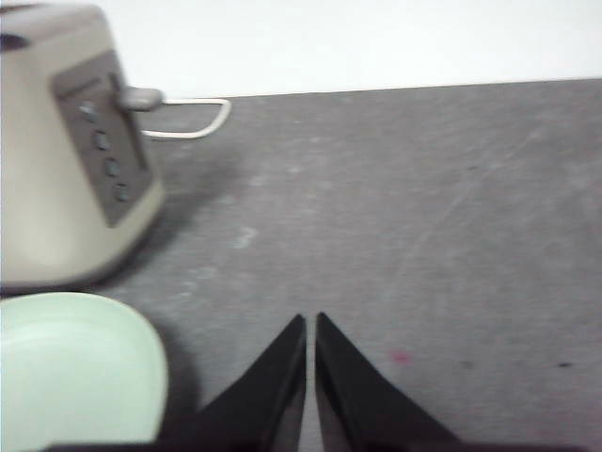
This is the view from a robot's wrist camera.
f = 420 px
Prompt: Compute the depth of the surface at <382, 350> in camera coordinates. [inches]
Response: 10.1in

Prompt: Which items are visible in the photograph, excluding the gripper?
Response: A toaster and a pale green plate

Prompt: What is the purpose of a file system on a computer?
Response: A file system organises how data is stored on and retrieved from a storage device.

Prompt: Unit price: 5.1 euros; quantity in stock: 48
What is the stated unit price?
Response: 5.1 euros

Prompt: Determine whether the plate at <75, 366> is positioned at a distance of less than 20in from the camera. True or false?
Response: true

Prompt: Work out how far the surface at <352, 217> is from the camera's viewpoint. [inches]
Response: 15.1in

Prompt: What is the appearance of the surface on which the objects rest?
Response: The objects rest on a dark grey, mottled surface.

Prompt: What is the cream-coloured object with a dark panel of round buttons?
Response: A toaster

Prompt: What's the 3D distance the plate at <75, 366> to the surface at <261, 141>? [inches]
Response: 13.8in

